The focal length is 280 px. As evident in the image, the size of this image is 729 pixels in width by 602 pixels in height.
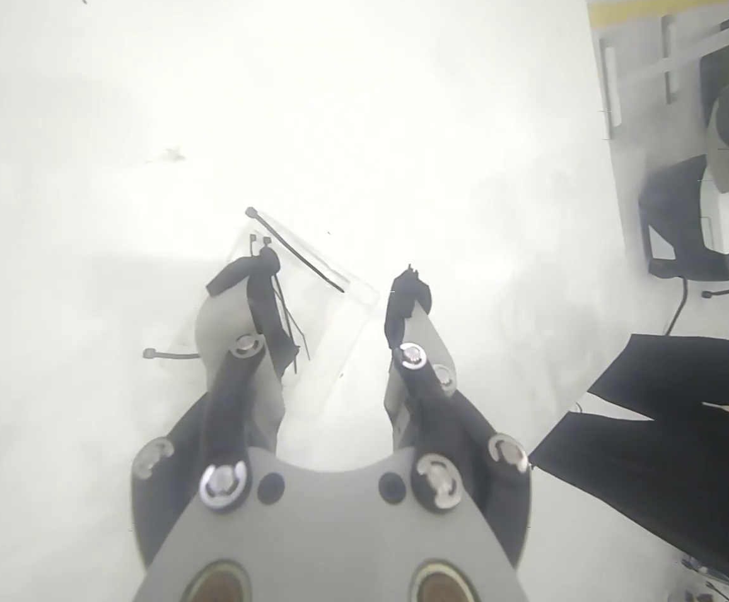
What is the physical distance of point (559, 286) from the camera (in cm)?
35.9

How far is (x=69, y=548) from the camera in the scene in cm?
14.8

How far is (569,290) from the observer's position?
0.37m

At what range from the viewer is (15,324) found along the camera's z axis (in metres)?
0.13

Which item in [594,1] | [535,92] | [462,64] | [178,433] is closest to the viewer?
[178,433]

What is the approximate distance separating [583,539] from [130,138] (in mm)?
2604

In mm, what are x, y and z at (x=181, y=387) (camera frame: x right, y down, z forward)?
(-116, 54, 169)

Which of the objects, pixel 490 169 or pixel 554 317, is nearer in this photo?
pixel 490 169

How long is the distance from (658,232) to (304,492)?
2414 millimetres

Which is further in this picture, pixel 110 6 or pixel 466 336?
pixel 466 336

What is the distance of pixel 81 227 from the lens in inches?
5.36

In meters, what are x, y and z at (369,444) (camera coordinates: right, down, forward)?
(0.002, 0.119, 0.243)

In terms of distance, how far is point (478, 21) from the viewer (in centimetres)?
26.1

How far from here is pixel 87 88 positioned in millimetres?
131

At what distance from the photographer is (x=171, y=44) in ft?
0.48

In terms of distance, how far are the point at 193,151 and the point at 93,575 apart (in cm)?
25.5

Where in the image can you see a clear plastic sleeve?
(345, 324)

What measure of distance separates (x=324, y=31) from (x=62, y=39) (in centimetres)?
15.5
